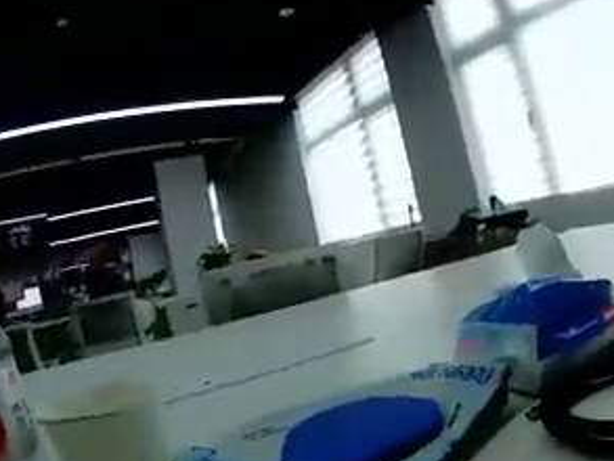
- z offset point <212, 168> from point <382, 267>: 9.4 ft
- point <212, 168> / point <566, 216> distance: 14.2 ft
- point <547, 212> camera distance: 8.3 ft
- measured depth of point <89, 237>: 16.4 ft
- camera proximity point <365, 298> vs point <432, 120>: point <365, 298>
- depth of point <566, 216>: 7.9 ft
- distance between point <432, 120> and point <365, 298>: 8.7 ft
